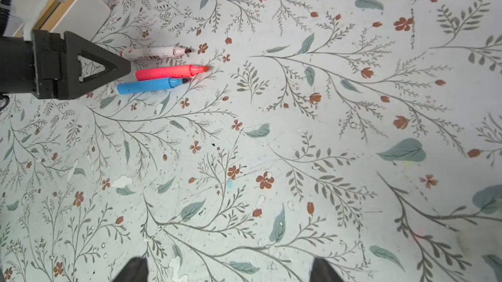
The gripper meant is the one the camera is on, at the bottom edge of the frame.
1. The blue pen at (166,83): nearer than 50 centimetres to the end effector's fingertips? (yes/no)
yes
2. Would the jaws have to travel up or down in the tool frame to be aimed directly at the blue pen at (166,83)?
down
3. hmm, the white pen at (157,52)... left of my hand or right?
left
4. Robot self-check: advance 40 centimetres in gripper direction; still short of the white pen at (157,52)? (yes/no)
no
